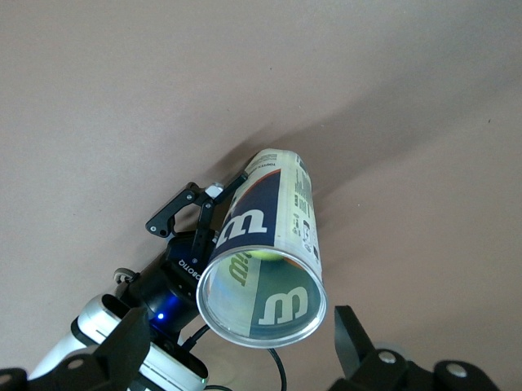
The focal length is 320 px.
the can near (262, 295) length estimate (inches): 5.4
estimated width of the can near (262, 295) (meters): 0.074
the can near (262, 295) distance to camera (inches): 9.5
